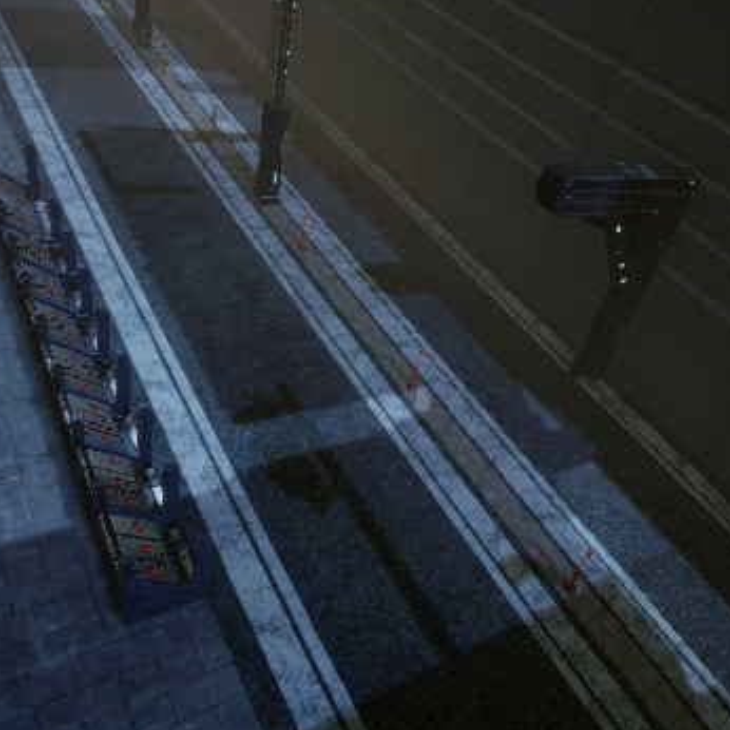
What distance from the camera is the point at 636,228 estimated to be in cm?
1194

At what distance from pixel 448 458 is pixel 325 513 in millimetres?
2617

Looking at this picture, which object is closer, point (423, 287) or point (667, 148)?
point (667, 148)

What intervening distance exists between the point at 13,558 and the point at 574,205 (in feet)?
31.0

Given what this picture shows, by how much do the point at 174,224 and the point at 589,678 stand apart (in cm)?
1301

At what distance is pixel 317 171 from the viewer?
809 inches

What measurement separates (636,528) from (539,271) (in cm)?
738

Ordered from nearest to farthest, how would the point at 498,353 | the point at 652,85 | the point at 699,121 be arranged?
the point at 699,121 → the point at 652,85 → the point at 498,353

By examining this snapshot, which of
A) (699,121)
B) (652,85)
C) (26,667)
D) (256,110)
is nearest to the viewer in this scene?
(26,667)

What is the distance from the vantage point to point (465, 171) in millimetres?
18446

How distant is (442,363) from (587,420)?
10.8 ft

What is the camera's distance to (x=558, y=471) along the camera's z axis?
40.2 ft

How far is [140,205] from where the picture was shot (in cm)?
1688

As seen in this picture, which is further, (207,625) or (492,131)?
(492,131)

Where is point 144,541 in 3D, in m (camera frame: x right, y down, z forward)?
(-2.75, 2.28, 9.19)

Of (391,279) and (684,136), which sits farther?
(391,279)

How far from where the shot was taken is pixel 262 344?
44.7ft

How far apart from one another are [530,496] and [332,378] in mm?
4378

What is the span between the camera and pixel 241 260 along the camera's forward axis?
1589cm

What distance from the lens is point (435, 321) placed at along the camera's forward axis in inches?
610

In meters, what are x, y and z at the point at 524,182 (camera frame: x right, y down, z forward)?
(3.94, -4.43, 16.16)

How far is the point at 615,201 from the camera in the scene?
1121cm

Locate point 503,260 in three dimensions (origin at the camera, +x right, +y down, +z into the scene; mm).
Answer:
(3728, -2752, 17606)
